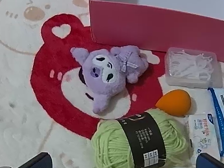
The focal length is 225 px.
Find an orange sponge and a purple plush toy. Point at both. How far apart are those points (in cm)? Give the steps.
Orange sponge: pixel (174, 103), depth: about 32.8 cm
Purple plush toy: pixel (108, 72), depth: about 33.4 cm
Difference across the image: about 10.9 cm
Depth difference = 33.4 - 32.8 = 0.6 cm
Straight-line distance = sqrt(difference across the image^2 + depth difference^2) = sqrt(10.9^2 + 0.6^2) = 10.9 cm
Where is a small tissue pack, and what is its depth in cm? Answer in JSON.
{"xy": [201, 136], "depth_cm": 32.2}
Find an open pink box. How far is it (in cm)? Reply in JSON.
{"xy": [175, 29], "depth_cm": 33.2}
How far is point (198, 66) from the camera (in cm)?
36.8
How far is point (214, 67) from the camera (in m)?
0.379
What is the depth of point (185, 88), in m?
0.367
